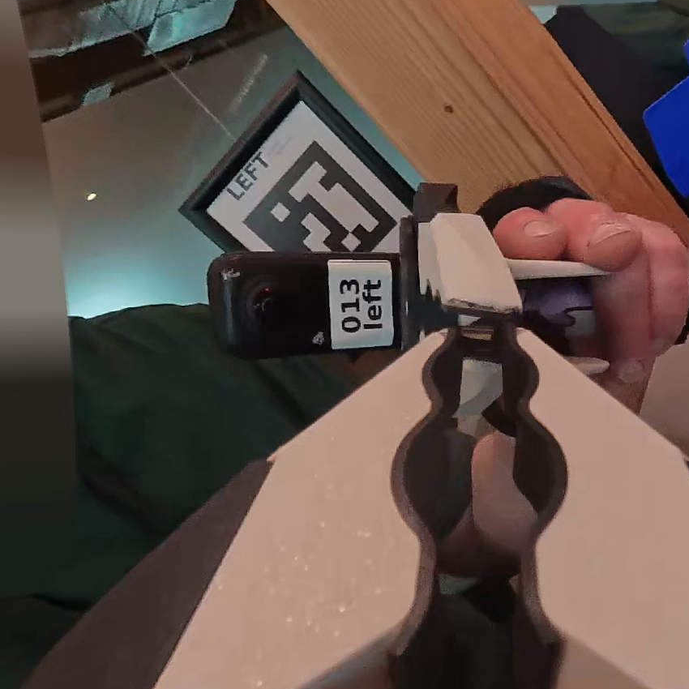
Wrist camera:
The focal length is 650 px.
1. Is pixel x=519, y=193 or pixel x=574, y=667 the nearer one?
pixel x=574, y=667
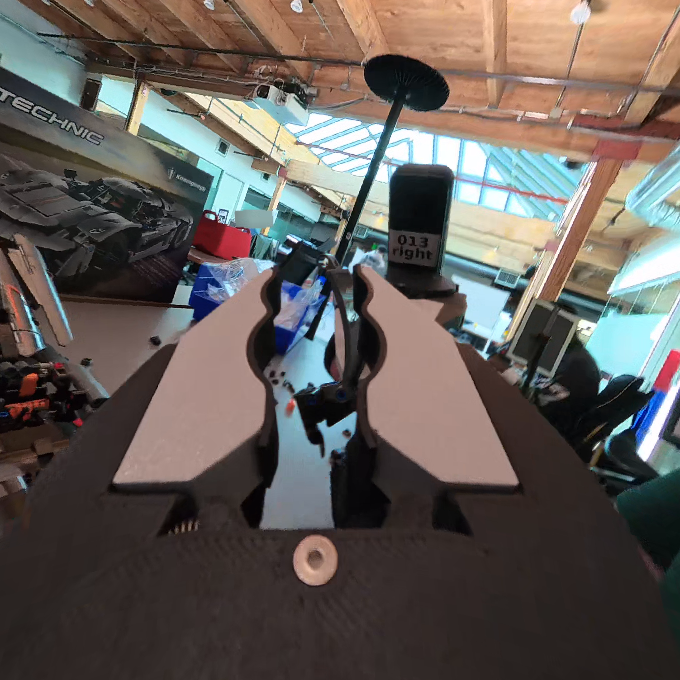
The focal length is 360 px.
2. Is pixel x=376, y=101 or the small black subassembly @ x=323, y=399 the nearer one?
the small black subassembly @ x=323, y=399
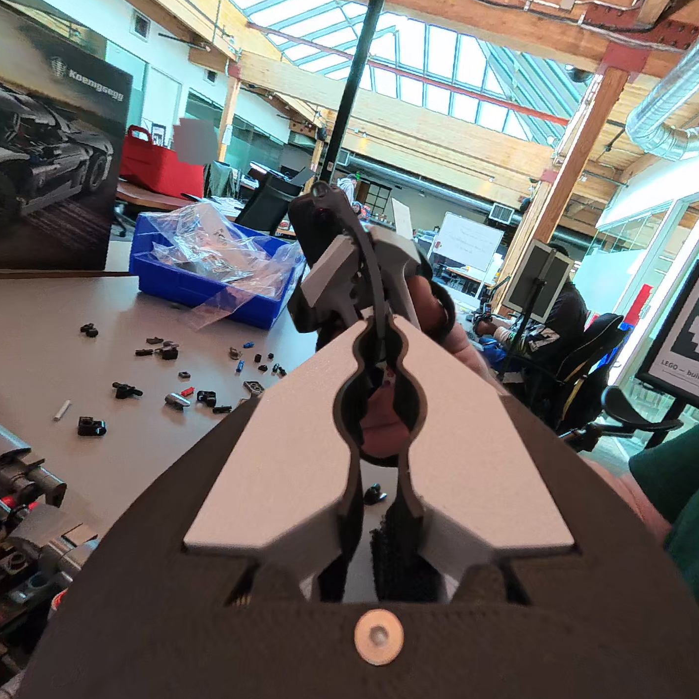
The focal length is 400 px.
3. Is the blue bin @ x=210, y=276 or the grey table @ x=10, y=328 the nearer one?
the grey table
